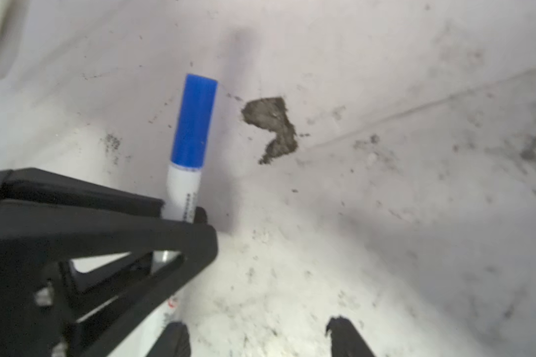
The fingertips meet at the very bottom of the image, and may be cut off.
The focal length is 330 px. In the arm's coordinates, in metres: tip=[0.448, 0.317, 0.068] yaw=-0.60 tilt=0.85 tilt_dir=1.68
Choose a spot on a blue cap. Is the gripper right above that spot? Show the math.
Blue cap: at (189, 146)
Going straight down, the gripper lands at: (316, 300)
Gap right in the picture ≈ -0.039 m
Gap up in the picture ≈ 0.056 m
Picture right, in the arm's axes = (cos(yaw), sin(yaw)) = (cos(-0.60), sin(-0.60)) = (0.825, -0.565)
Picture up, in the arm's axes = (-sin(yaw), cos(yaw)) = (0.565, 0.825)
Move = gap right × picture right + gap up × picture up = -0.039 × (0.825, -0.565) + 0.056 × (0.565, 0.825) = (-0.001, 0.068) m
Target = tip + move = (0.448, 0.317) + (-0.001, 0.068) = (0.447, 0.385) m
Distance to move = √((-0.001)² + 0.068²) = 0.068 m
Lined up (within 0.02 m)? 0.068 ≥ 0.02, so no
